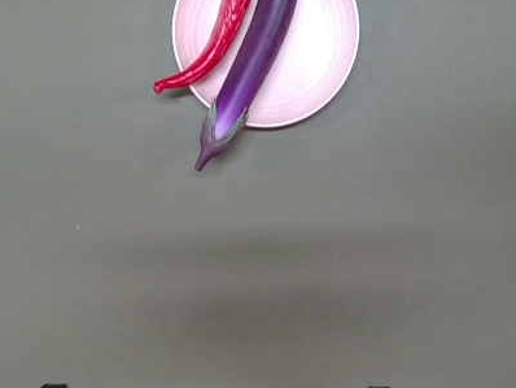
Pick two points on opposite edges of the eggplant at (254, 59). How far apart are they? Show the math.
Physical size ≈ 3.7 cm
Edge pixels: (238, 53), (271, 66)
Size in the image = √((271 − 238)² + (66 − 53)²) = 35 px
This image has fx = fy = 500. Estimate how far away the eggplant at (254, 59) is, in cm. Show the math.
Depth = focal length × physical size / size in the image = 500 × 3.7 / 35 = 52.9 cm
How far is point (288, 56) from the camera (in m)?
0.548
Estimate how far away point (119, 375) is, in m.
0.629
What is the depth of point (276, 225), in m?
0.586
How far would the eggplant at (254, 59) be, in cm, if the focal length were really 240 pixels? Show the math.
Depth = focal length × physical size / size in the image = 240 × 3.7 / 35 = 25.4 cm
